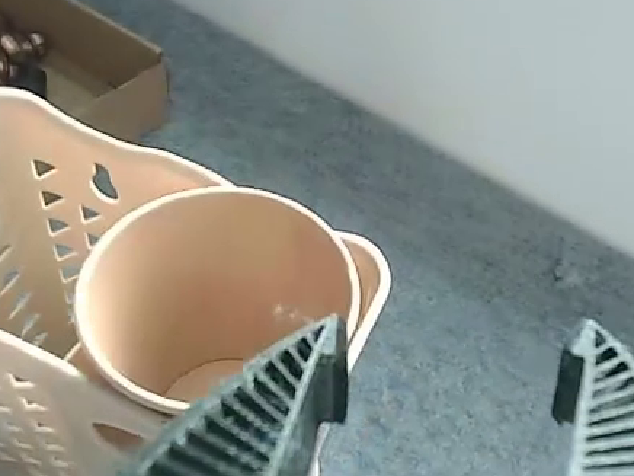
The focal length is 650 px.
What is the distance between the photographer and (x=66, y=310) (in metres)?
0.311

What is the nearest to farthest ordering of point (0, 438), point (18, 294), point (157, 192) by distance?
point (157, 192), point (0, 438), point (18, 294)

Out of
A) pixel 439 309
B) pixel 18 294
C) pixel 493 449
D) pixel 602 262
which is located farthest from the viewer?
pixel 602 262

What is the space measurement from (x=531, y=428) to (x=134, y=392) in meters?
0.249

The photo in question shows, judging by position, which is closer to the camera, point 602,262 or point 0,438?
point 0,438

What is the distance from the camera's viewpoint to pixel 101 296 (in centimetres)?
18.3

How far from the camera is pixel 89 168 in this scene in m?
0.232

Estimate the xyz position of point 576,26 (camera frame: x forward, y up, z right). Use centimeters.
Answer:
(36.7, 12.3, 15.1)

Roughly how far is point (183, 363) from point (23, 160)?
0.295 feet

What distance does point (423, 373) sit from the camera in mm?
359

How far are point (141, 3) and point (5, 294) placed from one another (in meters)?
0.335

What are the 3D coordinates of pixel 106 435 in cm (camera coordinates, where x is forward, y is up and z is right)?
(20.5, -5.8, -6.1)

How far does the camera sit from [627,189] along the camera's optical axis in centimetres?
41.2

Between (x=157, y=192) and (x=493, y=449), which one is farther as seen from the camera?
(x=493, y=449)

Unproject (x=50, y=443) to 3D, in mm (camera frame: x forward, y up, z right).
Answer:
(232, -68, -87)

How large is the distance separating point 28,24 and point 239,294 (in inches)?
13.58

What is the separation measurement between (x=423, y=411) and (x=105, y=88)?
0.303 metres

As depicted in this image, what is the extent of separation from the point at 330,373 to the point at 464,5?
1.119 feet

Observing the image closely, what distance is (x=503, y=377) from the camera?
14.29 inches

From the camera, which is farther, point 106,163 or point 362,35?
point 362,35

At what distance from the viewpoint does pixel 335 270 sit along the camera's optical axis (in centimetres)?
19.0

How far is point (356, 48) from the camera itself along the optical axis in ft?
1.542

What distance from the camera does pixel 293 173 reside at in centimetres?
44.2
